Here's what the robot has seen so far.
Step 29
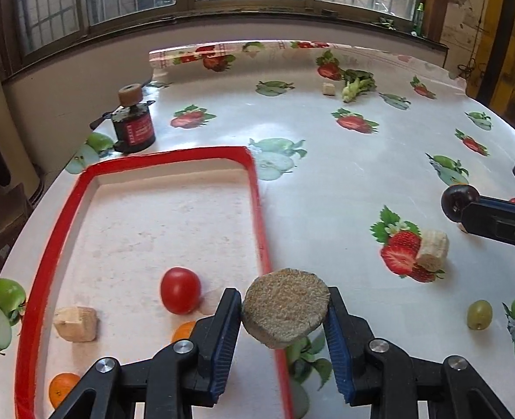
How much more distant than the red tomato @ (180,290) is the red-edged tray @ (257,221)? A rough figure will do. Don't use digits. Fifty-three millimetres
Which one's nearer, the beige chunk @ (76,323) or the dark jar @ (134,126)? The beige chunk
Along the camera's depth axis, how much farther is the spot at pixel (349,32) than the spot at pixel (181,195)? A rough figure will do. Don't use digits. Eight hundred millimetres
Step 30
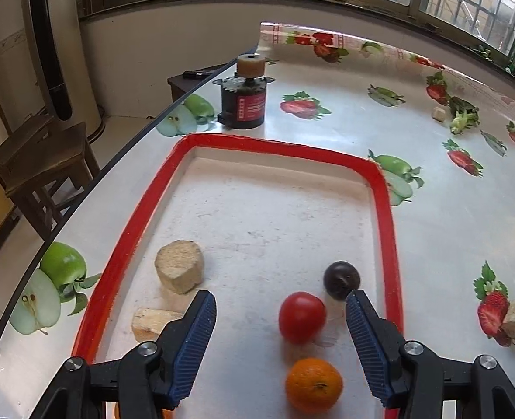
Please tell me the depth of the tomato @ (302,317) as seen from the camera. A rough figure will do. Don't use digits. One hundred fifty-five millimetres
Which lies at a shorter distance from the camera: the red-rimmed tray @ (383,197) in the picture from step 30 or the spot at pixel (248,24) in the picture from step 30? The red-rimmed tray @ (383,197) in the picture from step 30
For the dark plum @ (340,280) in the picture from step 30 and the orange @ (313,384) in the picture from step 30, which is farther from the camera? The dark plum
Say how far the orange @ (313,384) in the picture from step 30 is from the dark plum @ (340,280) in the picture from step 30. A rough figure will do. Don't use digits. Seventy-seven millimetres
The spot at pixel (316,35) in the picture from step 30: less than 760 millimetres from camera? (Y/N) Y
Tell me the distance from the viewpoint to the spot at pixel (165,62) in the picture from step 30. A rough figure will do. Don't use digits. One thousand four hundred thirteen millimetres
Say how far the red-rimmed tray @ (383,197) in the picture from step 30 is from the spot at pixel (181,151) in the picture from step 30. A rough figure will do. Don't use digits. Two hundred four millimetres
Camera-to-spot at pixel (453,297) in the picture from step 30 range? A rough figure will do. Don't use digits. One hundred eighty-six millimetres
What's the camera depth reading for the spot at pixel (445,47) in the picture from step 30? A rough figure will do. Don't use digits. Eight hundred seventy-three millimetres
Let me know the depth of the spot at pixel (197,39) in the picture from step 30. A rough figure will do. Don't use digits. One thousand two hundred sixty-one millimetres
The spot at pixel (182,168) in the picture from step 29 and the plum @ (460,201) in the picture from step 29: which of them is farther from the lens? The spot at pixel (182,168) in the picture from step 29
